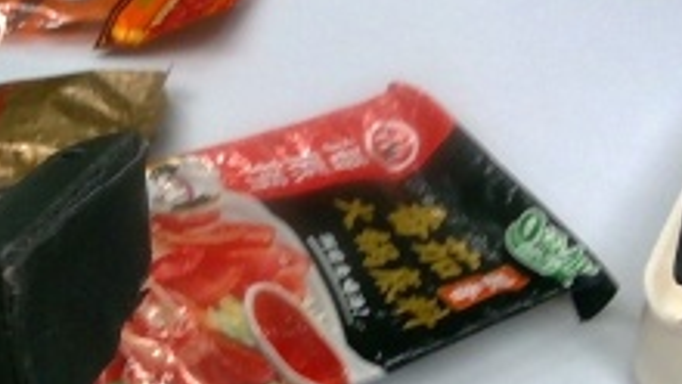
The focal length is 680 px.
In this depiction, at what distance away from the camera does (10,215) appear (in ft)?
0.243

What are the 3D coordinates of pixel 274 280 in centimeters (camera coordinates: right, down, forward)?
(-2.5, 3.2, 25.4)

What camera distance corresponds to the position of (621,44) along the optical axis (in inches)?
16.71

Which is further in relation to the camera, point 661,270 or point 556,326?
point 556,326

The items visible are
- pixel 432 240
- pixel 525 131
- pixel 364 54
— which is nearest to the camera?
pixel 432 240

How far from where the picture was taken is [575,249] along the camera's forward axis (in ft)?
0.842

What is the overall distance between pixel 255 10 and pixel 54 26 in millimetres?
141

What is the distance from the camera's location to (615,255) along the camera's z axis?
29.3 centimetres

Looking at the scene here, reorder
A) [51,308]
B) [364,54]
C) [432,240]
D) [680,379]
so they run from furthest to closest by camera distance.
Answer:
[364,54]
[432,240]
[680,379]
[51,308]

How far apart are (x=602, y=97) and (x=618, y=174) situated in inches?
2.74

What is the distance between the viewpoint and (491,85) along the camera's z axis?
39.8 cm

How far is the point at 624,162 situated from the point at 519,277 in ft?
0.384

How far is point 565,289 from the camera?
251 mm

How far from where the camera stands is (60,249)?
0.073 metres

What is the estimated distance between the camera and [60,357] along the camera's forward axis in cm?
7.4

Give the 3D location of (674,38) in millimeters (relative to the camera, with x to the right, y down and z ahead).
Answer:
(216, -100, 428)

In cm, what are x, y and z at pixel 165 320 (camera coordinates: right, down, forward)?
(-5.9, 4.3, 23.2)

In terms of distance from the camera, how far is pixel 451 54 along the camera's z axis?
0.427 metres

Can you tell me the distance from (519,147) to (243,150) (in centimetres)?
14.4

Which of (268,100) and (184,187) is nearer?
(184,187)

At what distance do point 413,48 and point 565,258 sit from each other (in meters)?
0.219

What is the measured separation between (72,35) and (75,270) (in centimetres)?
43.6
